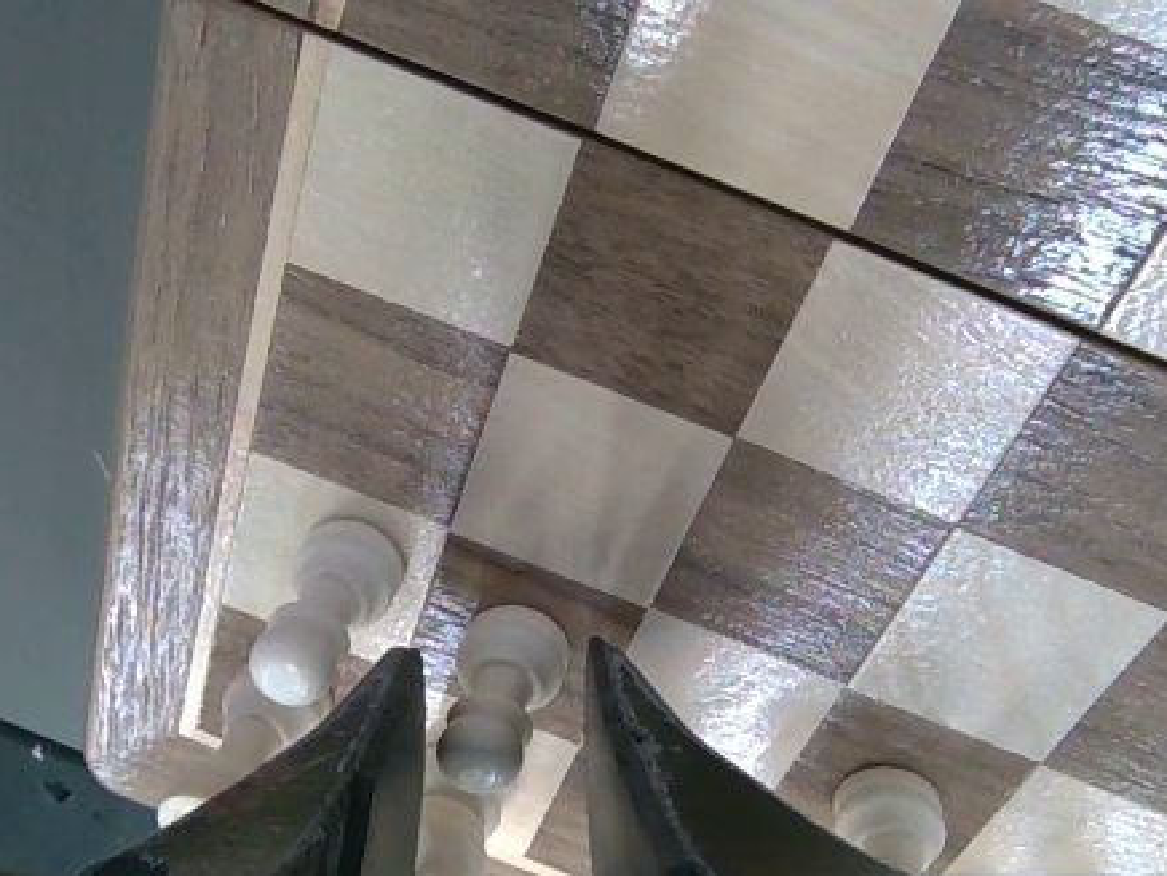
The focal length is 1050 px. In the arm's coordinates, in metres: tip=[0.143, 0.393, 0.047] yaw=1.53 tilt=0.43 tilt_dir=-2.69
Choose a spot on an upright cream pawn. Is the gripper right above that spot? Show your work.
Upright cream pawn: at (485, 735)
Going straight down, the gripper lands at: (506, 665)
Gap right in the image ≈ 0.001 m
Gap up in the image ≈ -0.001 m
Image right, in the arm's axes = (cos(yaw), sin(yaw)) = (cos(1.53), sin(1.53)) = (0.041, 0.999)
Image up, in the arm's axes = (-sin(yaw), cos(yaw)) = (-0.999, 0.041)
Move = gap right × image right + gap up × image up = 0.001 × (0.041, 0.999) + (-0.001) × (-0.999, 0.041) = (0.001, 0.001) m
Target = tip + move = (0.143, 0.393) + (0.001, 0.001) = (0.144, 0.394) m
Length of the move = √(0.001² + 0.001²) = 0.001 m
Lined up (within 0.02 m)? 0.001 < 0.02, so yes
